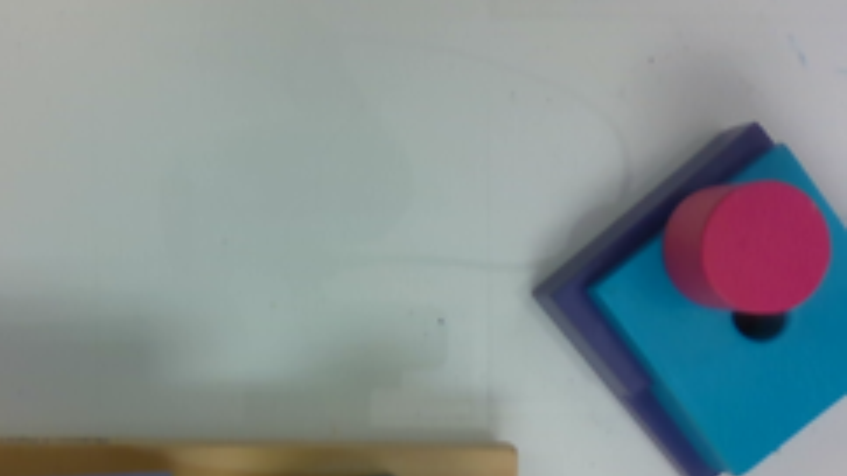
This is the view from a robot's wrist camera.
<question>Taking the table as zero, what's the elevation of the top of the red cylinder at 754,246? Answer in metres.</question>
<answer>0.054 metres.</answer>
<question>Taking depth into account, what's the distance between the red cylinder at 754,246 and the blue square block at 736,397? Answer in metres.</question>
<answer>0.051 metres.</answer>
